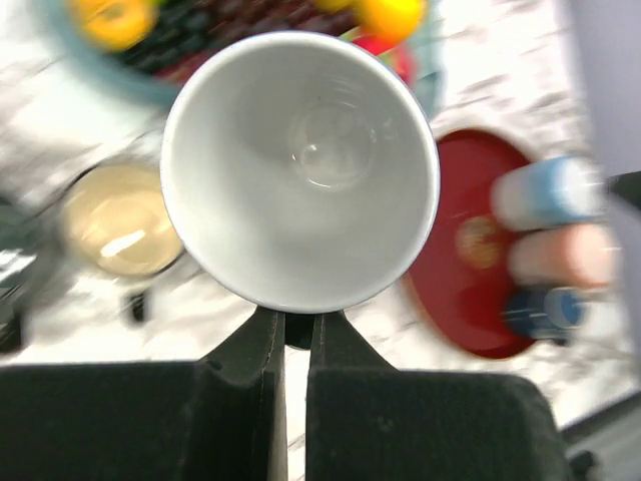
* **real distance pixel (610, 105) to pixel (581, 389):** 469 millimeters
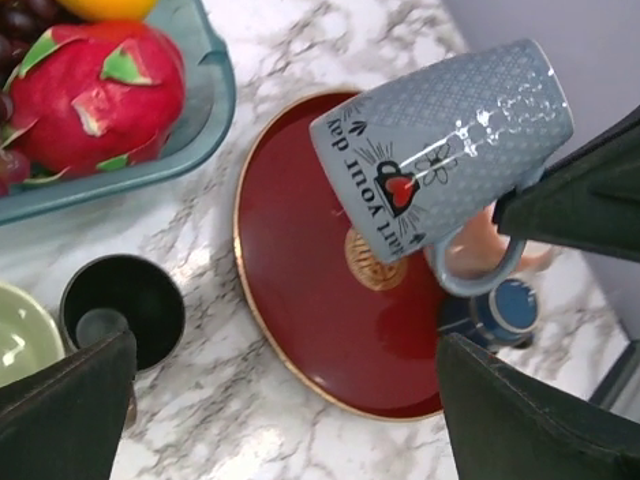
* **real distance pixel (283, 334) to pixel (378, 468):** 142 millimeters
